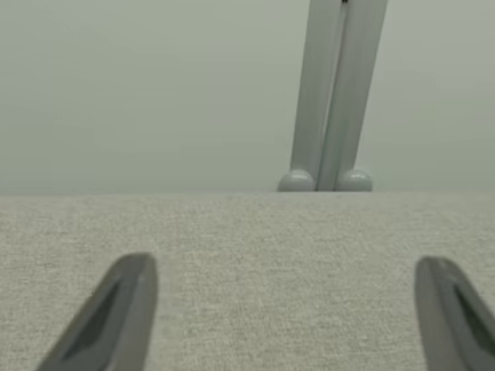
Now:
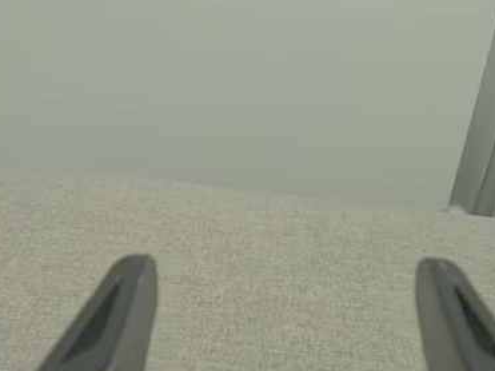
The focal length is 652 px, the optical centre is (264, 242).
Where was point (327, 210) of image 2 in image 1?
[115, 215]
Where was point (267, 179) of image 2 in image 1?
[77, 162]
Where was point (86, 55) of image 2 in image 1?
out of view
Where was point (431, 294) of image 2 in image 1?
on the gripper
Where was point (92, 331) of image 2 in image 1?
on the gripper
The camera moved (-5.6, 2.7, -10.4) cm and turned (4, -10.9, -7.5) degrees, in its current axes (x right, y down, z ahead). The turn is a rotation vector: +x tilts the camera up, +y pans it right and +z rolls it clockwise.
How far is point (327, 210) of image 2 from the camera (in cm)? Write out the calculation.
In image 1: (115, 215)
Lens distortion: small
With the camera's turn undone = (115, 215) rotated by (-4, 10.9, 7.5) degrees = (243, 250)
Shift in x = 243 − 327 = -84 px
Pixels from centre = 243 − 264 = -21 px
Depth = (focal length × move right − pixels from centre × move ahead) ÷ shift = (652 × (-5.6) − (-21) × (-10.4)) ÷ (-84) = (-3651.2 − 218.4) ÷ (-84) = -3869.6 ÷ (-84) = 46.1 cm
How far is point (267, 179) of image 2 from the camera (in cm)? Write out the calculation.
In image 1: (77, 162)
Lens distortion: small
With the camera's turn undone = (77, 162) rotated by (-4, 10.9, 7.5) degrees = (215, 195)
Shift in x = 215 − 267 = -52 px
Pixels from centre = 215 − 264 = -49 px
Depth = (focal length × move right − pixels from centre × move ahead) ÷ shift = (652 × (-5.6) − (-49) × (-10.4)) ÷ (-52) = (-3651.2 − 509.6) ÷ (-52) = -4160.8 ÷ (-52) = 80.0 cm
